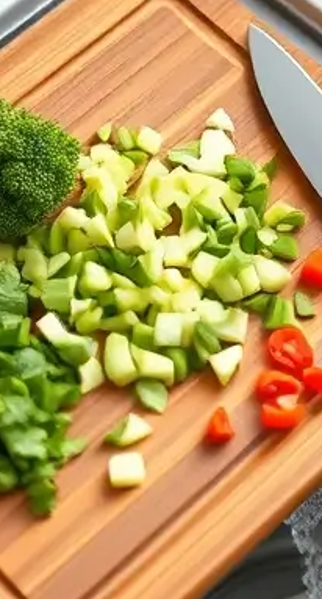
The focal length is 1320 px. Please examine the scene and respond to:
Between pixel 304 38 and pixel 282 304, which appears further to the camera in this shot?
pixel 304 38

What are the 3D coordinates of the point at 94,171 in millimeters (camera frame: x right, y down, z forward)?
(-42, -82, 855)

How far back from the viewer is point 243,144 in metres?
0.89

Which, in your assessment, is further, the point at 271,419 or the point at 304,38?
the point at 304,38

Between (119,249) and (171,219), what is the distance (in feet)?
0.13

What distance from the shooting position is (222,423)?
78cm

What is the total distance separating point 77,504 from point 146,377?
90 millimetres

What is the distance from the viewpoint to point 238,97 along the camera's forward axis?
35.5 inches

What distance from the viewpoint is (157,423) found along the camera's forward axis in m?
0.80

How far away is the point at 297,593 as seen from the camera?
1069 millimetres

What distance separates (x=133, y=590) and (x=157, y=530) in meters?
0.04

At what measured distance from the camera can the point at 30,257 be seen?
840 mm

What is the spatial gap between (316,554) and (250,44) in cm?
41

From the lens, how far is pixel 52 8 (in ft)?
3.26

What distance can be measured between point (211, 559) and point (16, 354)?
0.56ft

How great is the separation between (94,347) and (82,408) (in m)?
0.04

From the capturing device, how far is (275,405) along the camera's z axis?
31.0 inches

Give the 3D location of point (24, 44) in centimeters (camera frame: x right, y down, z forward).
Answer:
(-9, -17, 92)

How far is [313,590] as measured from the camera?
3.39 ft

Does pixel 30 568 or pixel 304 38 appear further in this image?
pixel 304 38

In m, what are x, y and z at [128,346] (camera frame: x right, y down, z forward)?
(-0.02, 0.03, 0.81)
